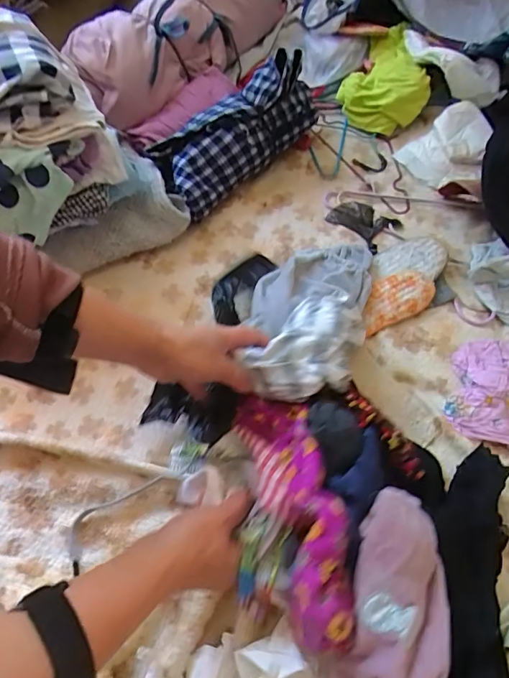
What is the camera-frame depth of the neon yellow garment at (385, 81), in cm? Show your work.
Opposite edges: (370, 39), (412, 123)
Actual span across the line of sight ≈ 16.1 cm
Span in the image = sqrt((412 - 370)^2 + (123 - 39)^2) = 94 px
Focal length ≈ 460 px
Depth = focal length * actual span / span in the image = 460 * 16.1 / 94 = 78.8 cm
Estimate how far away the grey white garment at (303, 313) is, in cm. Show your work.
Opposite edges: (303, 251), (303, 401)
Actual span across the line of sight ≈ 17.9 cm
Span in the image = 401 - 251 = 150 px
Depth = focal length * actual span / span in the image = 460 * 17.9 / 150 = 54.9 cm
